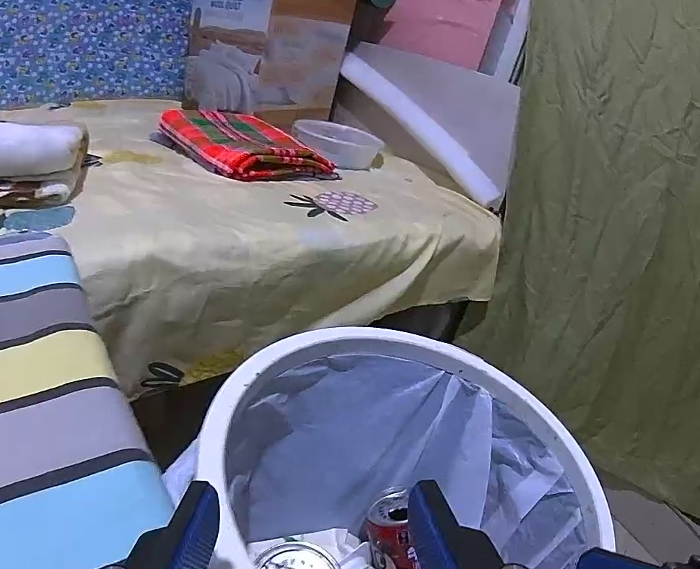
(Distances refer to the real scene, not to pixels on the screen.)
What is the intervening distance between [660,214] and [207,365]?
92.7cm

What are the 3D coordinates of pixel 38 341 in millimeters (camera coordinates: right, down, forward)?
(-179, 25, 210)

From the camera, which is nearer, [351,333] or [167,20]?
[351,333]

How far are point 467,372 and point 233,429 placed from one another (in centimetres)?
17.7

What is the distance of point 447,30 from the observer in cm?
109.8

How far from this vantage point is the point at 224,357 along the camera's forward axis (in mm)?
591

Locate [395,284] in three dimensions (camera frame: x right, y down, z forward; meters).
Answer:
(0.078, 0.000, 0.768)

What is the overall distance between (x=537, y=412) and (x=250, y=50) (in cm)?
109.2

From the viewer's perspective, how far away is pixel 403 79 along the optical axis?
45.73 inches

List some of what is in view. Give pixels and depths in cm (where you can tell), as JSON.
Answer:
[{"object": "white trash bin", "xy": [467, 357], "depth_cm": 31.4}, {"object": "upright red can", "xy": [395, 541], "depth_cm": 26.1}, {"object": "green cloth", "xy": [698, 194]}, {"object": "plastic bowl", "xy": [340, 144], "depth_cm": 104.3}, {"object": "bed", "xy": [193, 230], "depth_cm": 54.7}, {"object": "red plaid cloth", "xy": [250, 144], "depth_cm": 80.6}]

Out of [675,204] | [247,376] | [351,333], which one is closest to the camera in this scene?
[247,376]

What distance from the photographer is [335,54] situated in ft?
3.85

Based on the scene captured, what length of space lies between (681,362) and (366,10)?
4.274 feet

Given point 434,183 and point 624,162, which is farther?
point 434,183

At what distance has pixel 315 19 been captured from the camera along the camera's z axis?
3.429ft

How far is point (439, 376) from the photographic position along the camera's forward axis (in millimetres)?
313

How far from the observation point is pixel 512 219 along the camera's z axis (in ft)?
3.12

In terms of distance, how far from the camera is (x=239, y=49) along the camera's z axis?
1046 mm
